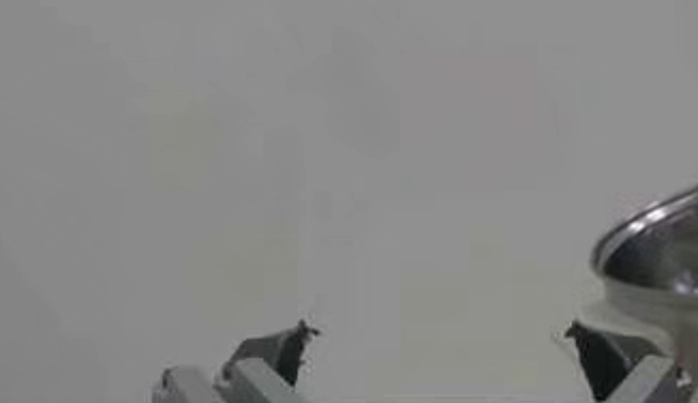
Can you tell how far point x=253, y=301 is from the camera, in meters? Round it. Depth: 0.69 m.
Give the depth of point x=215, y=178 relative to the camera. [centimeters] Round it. Roughly 67 cm.
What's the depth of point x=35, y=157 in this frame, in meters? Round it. Maybe 0.67 m.
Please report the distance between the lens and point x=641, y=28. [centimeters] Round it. Depth: 66 cm.
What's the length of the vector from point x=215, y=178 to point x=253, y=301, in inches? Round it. Just about 5 in.
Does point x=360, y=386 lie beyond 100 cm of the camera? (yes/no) No.
